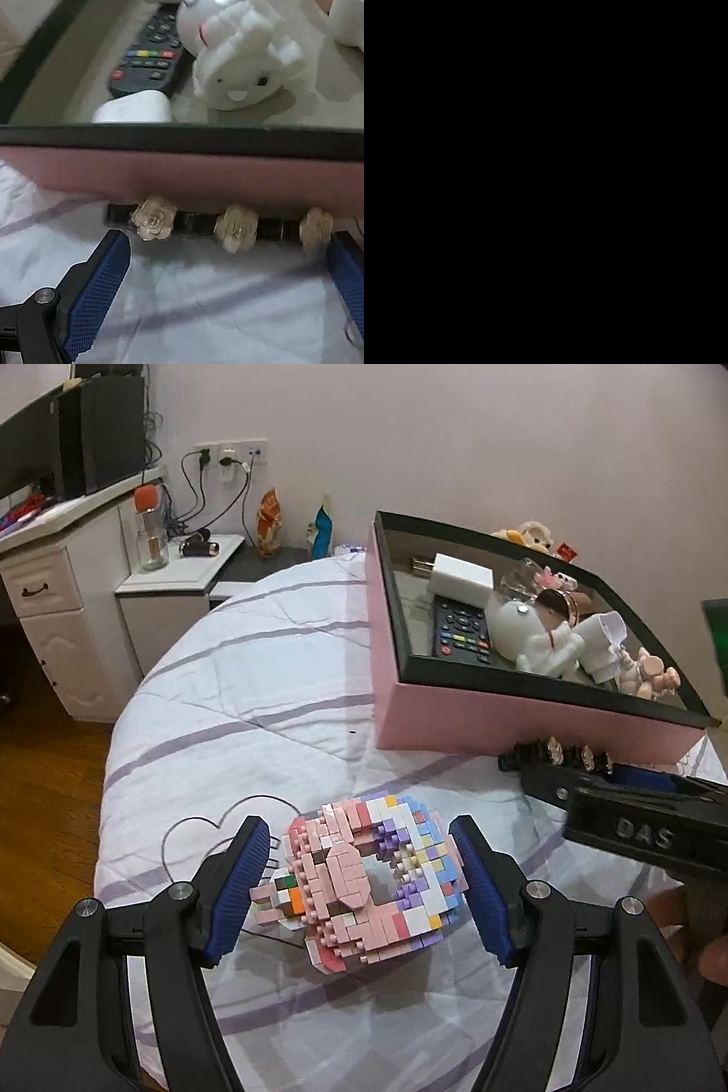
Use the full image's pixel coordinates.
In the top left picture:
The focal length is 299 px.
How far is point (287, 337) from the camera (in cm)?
9.7
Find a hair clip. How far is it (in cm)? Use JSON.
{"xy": [228, 224], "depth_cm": 10.8}
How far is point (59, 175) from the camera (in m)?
0.125
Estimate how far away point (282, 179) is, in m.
0.093
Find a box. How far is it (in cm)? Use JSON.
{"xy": [281, 178], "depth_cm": 9.3}
